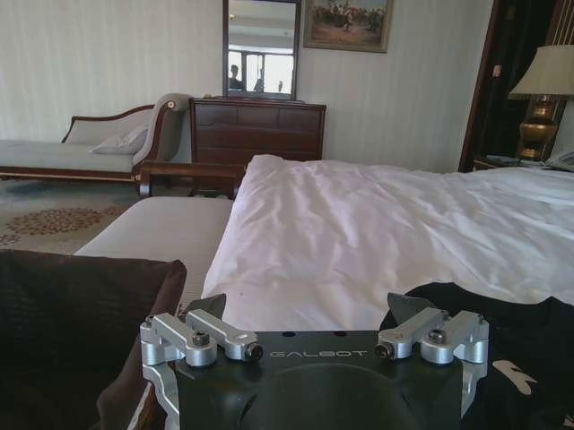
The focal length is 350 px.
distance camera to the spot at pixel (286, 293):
0.5 m
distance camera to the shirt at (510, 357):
0.4 m
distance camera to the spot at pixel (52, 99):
3.2 m
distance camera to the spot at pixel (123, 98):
3.3 m
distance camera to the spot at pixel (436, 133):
3.6 m
